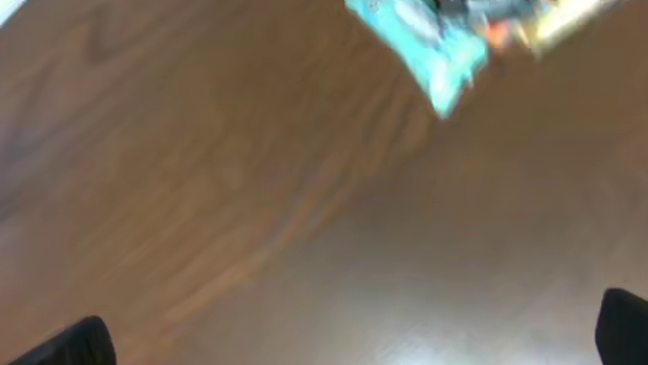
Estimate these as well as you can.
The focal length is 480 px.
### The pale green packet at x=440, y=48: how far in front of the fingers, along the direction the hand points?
The pale green packet at x=440, y=48: 29.7 cm.

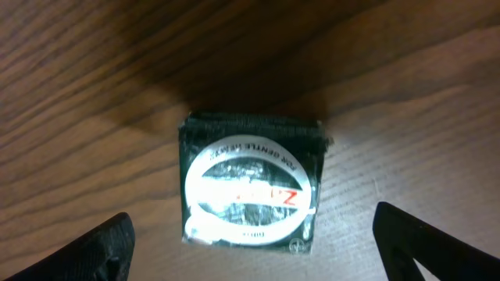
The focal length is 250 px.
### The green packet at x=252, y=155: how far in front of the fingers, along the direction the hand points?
The green packet at x=252, y=155: 2.3 cm.

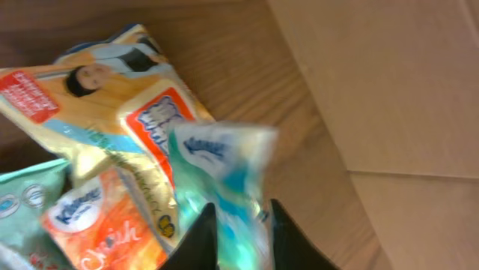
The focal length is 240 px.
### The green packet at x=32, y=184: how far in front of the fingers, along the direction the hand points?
The green packet at x=32, y=184: 4.8 cm.

